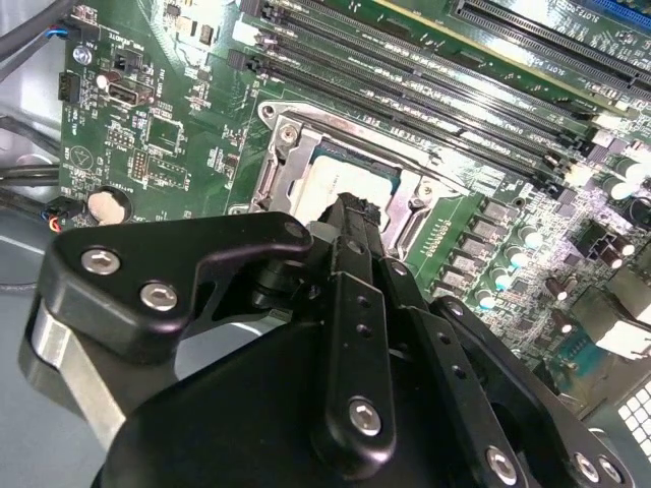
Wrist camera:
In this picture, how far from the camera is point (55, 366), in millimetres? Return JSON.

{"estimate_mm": 73}

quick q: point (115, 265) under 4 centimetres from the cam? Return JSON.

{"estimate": false}

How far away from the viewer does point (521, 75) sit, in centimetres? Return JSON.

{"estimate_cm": 16.5}

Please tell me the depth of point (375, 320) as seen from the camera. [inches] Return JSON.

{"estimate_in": 3.4}

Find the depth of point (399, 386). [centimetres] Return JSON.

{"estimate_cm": 8.3}

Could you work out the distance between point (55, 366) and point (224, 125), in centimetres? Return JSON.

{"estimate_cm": 14.0}

